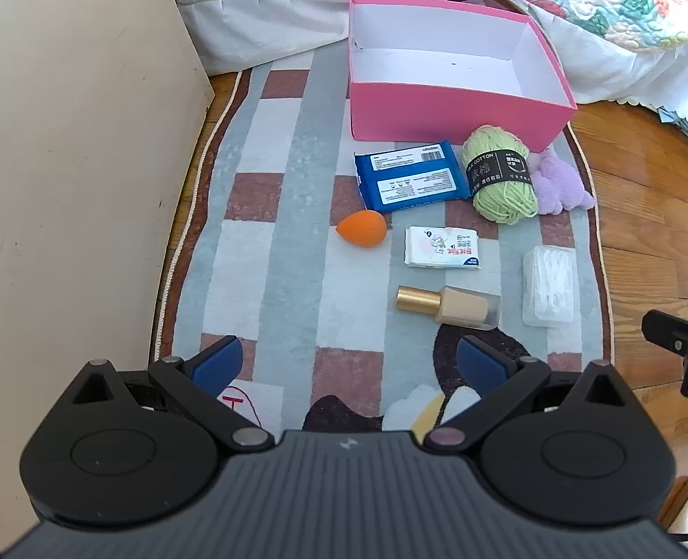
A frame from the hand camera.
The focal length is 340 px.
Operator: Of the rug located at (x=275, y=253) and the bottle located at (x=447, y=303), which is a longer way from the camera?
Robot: the rug
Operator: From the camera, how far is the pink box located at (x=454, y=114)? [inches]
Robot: about 13.3 inches
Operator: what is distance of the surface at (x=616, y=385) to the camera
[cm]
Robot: about 6.6 centimeters
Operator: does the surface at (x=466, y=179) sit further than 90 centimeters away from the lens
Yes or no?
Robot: no
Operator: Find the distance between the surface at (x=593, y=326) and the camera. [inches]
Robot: about 13.2 inches
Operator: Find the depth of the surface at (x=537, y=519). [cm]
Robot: about 3.7 centimeters
